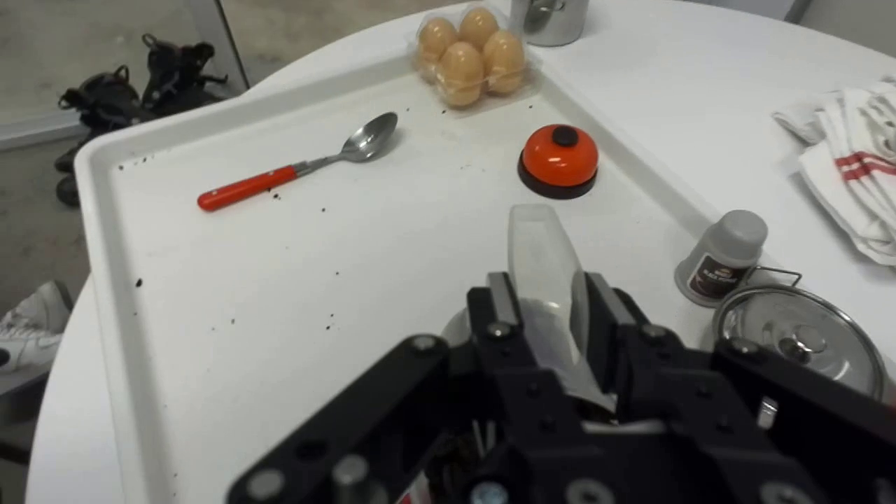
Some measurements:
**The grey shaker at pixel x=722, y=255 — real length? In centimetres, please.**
Around 7.7 centimetres, longest side.

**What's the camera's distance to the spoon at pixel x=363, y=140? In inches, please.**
Approximately 18.8 inches.

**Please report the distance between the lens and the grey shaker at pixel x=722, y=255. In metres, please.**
It's 0.353 metres away.

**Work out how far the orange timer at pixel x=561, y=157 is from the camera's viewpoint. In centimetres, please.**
43.1 centimetres or so.

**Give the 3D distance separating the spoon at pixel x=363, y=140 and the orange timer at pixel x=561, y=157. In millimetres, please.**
About 181 millimetres.

